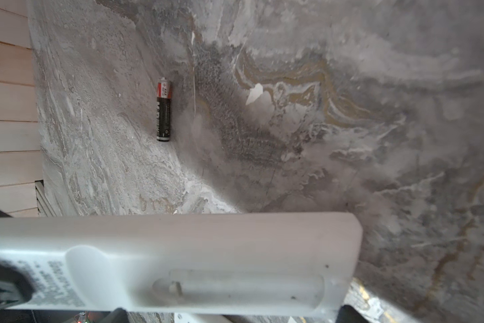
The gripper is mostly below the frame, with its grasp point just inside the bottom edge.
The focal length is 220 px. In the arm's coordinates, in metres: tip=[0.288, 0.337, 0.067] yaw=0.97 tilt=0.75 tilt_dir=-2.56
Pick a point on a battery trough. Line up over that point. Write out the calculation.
Battery trough: pixel (237, 286)
Going straight down, the gripper lands at: (230, 317)
Error right in the image ≈ 0.005 m
Error up in the image ≈ 0.016 m
Image right, in the arm's axes = (cos(yaw), sin(yaw)) = (cos(0.97), sin(0.97)) = (0.565, 0.825)
Image up, in the arm's axes = (-sin(yaw), cos(yaw)) = (-0.825, 0.565)
Move = error right × image right + error up × image up = 0.005 × (0.565, 0.825) + 0.016 × (-0.825, 0.565) = (-0.010, 0.013) m
Goal = tip + move = (0.288, 0.337) + (-0.010, 0.013) = (0.278, 0.350) m
Length of the move = √((-0.010)² + 0.013²) = 0.016 m
Lined up before the move (within 0.02 m)? 0.016 < 0.02, so yes
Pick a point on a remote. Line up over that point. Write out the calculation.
Remote: pixel (202, 251)
Going straight down, the gripper lands at: (230, 317)
Error right in the image ≈ -0.006 m
Error up in the image ≈ 0.031 m
Image right, in the arm's axes = (cos(yaw), sin(yaw)) = (cos(0.97), sin(0.97)) = (0.565, 0.825)
Image up, in the arm's axes = (-sin(yaw), cos(yaw)) = (-0.825, 0.565)
Move = error right × image right + error up × image up = -0.006 × (0.565, 0.825) + 0.031 × (-0.825, 0.565) = (-0.029, 0.013) m
Goal = tip + move = (0.288, 0.337) + (-0.029, 0.013) = (0.259, 0.350) m
Length of the move = √((-0.029)² + 0.013²) = 0.032 m
Lined up before the move (within 0.02 m)? 0.032 ≥ 0.02, so no
